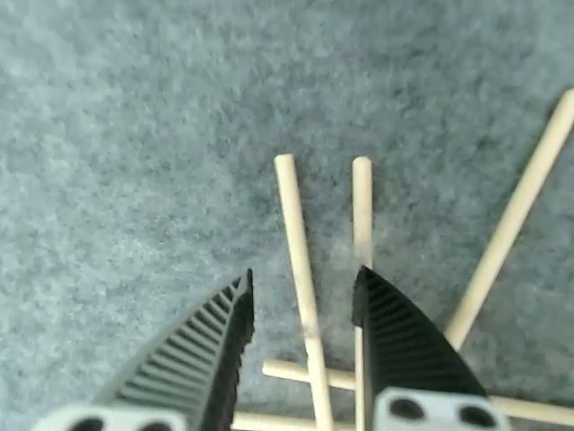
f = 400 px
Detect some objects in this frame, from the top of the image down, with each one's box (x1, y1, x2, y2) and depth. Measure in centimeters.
wooden stick: [445, 89, 574, 350]; 12.3 cm
wooden stick: [274, 154, 335, 431]; 12.9 cm
wooden stick: [352, 157, 373, 431]; 12.8 cm
wooden stick: [264, 360, 574, 427]; 14.5 cm

